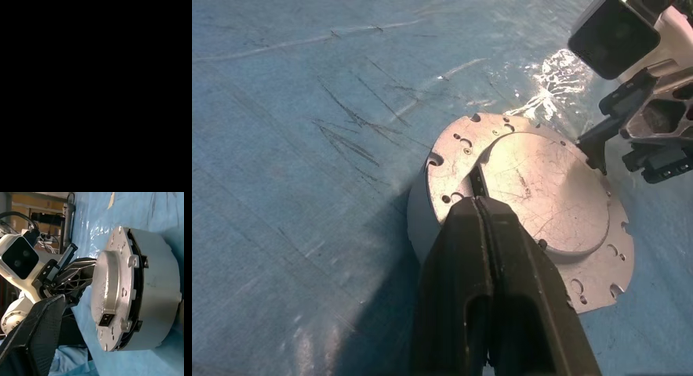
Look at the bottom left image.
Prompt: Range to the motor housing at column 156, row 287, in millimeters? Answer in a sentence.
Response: The camera sees the motor housing at column 156, row 287 at a depth of 88 mm.

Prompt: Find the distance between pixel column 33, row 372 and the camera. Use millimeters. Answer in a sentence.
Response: From where the picture was taken, pixel column 33, row 372 is about 64 mm away.

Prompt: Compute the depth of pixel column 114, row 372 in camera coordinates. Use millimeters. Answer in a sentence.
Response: Pixel column 114, row 372 lies at roughly 192 mm from the camera.

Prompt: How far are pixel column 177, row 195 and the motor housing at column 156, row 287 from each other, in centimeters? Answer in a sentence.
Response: The actual distance between pixel column 177, row 195 and the motor housing at column 156, row 287 is close to 7.1 cm.

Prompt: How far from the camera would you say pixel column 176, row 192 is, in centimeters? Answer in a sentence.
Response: In this image, the depth of pixel column 176, row 192 is roughly 11.1 cm.

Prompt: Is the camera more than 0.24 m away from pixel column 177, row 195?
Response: Nope

